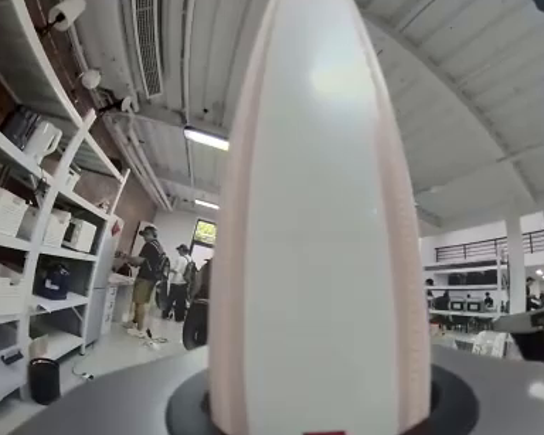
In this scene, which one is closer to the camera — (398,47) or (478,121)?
(398,47)

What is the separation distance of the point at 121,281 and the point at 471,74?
4.644m

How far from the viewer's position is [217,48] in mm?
1624

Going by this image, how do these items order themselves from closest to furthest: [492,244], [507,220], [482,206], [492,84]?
1. [492,84]
2. [507,220]
3. [482,206]
4. [492,244]

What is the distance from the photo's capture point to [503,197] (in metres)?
2.238

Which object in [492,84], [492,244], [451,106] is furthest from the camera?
[492,244]

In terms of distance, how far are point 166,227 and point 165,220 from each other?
0.623 ft

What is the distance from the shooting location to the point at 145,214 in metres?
4.851

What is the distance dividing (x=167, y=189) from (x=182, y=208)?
61.0 centimetres

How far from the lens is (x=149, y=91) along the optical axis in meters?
1.870

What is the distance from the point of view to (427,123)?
5.729 ft

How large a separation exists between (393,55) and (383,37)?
338 mm

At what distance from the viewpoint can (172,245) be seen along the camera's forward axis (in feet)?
16.981

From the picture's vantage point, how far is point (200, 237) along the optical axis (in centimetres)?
584.6

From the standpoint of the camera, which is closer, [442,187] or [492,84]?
[492,84]

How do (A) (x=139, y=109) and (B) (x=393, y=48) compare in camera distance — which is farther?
(A) (x=139, y=109)

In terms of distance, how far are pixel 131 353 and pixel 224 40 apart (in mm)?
3333

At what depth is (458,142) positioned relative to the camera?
1770 mm

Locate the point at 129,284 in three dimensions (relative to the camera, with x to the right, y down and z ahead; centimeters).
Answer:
(-236.3, 104.6, 320.8)

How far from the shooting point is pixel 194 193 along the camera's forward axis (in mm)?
5001

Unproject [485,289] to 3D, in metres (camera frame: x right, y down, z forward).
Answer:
(3.074, 1.065, 2.071)

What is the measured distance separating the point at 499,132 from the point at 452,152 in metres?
0.600

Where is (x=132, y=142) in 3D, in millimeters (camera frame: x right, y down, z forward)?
(-1924, -1015, 2691)
